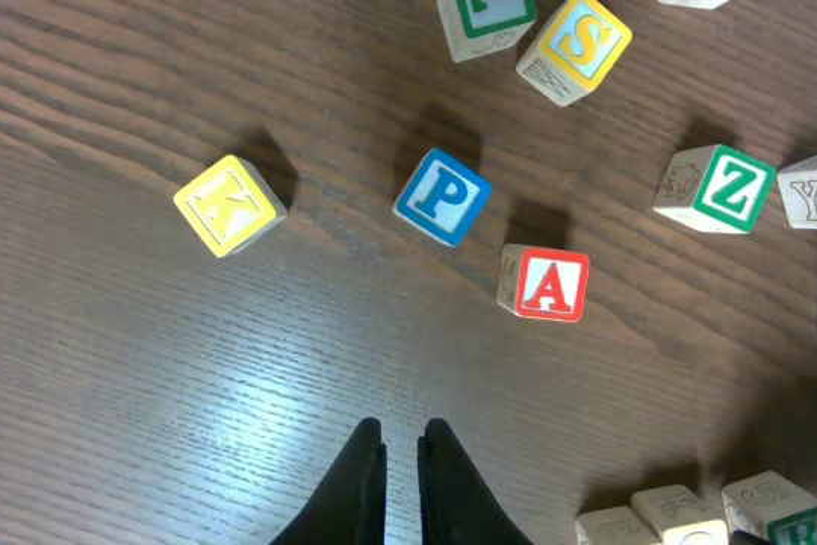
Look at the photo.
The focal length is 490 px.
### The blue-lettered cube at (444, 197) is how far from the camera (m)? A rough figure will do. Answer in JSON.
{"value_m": 0.20}

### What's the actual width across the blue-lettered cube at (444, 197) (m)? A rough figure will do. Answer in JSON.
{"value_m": 0.03}

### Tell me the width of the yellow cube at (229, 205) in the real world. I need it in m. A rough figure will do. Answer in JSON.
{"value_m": 0.03}

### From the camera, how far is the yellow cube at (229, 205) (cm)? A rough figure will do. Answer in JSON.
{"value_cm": 19}

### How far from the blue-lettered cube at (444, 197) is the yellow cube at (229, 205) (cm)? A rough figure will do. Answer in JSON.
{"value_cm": 8}

